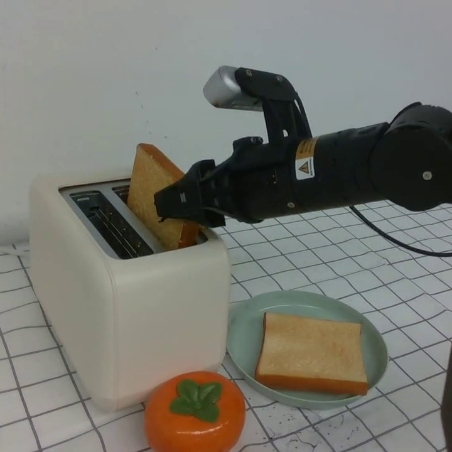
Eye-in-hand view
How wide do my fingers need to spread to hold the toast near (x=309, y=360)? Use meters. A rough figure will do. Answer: ~0.11 m
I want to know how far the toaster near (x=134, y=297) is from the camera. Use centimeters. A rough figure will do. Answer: ~47 cm
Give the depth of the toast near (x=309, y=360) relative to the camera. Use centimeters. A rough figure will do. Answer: ~58 cm
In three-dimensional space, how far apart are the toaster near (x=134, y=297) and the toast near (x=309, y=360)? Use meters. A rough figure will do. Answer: ~0.21 m
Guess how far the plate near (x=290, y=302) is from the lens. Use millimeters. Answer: ~710 mm
